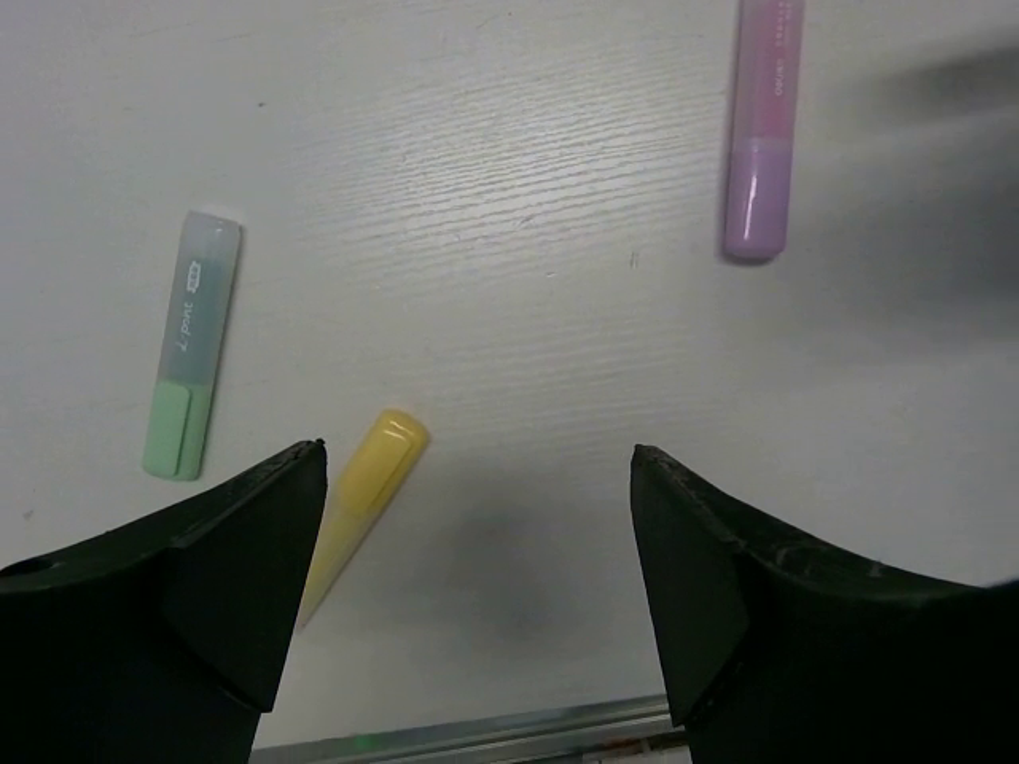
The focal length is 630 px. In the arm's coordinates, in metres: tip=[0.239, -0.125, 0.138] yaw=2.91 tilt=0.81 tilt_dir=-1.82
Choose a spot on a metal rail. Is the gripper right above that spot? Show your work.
Metal rail: at (480, 734)
Where the gripper would land: (484, 404)
Offset right in the picture: about -0.003 m
Offset up in the picture: about -0.160 m
Picture right, in the arm's axes = (cos(yaw), sin(yaw)) = (cos(2.91), sin(2.91)) = (-0.973, 0.230)
Picture up, in the arm's axes = (-sin(yaw), cos(yaw)) = (-0.230, -0.973)
Move = offset right * picture right + offset up * picture up = -0.003 * (-0.973, 0.230) + (-0.160) * (-0.230, -0.973) = (0.040, 0.155) m
Goal = tip + move = (0.239, -0.125) + (0.040, 0.155) = (0.279, 0.030) m
Distance to move = sqrt(0.040^2 + 0.155^2) = 0.160 m
Lined up (within 0.02 m)? 0.160 >= 0.02, so no
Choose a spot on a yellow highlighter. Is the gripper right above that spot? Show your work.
Yellow highlighter: at (363, 502)
Where the gripper would land: (484, 404)
Offset right in the picture: about -0.051 m
Offset up in the picture: about -0.040 m
Picture right, in the arm's axes = (cos(yaw), sin(yaw)) = (cos(2.91), sin(2.91)) = (-0.973, 0.230)
Picture up, in the arm's axes = (-sin(yaw), cos(yaw)) = (-0.230, -0.973)
Move = offset right * picture right + offset up * picture up = -0.051 * (-0.973, 0.230) + (-0.040) * (-0.230, -0.973) = (0.059, 0.027) m
Goal = tip + move = (0.239, -0.125) + (0.059, 0.027) = (0.298, -0.098) m
Distance to move = sqrt(0.059^2 + 0.027^2) = 0.065 m
Lined up (within 0.02 m)? 0.065 >= 0.02, so no
